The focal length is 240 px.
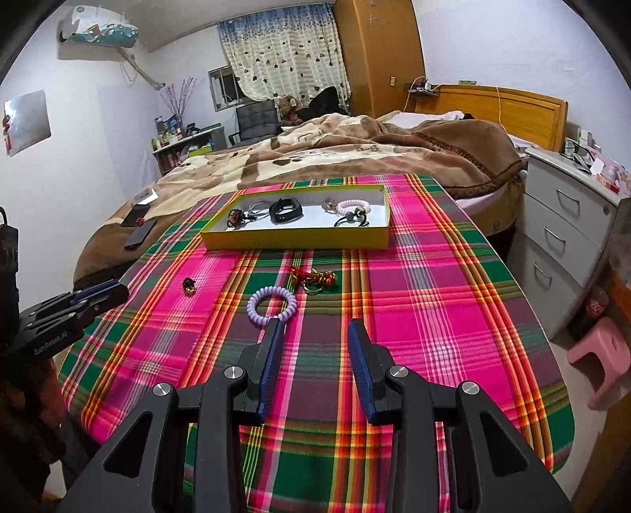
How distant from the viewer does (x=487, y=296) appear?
0.685 feet

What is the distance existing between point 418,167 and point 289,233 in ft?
1.990

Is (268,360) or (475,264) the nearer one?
(268,360)

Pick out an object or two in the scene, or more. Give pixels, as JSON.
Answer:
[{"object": "lilac coil bracelet", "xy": [272, 306]}]

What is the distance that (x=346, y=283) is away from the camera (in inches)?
10.38

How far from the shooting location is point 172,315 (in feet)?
0.843

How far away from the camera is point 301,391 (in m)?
0.170

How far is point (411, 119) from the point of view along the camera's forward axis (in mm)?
1388

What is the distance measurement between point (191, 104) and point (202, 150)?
30.13 inches

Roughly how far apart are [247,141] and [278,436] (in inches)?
102.40

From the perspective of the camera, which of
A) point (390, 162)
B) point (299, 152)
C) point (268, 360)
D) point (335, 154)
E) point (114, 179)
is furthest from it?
point (114, 179)

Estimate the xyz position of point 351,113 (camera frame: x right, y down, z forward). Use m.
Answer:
(0.425, -1.720, 2.357)

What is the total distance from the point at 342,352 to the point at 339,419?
0.196 ft

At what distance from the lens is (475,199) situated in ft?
2.032

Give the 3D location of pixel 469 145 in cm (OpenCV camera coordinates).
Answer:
(59.6, -45.4, 70.4)

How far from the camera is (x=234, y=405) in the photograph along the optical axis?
6.5cm

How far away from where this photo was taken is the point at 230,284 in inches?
11.45

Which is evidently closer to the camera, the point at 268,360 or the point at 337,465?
the point at 268,360
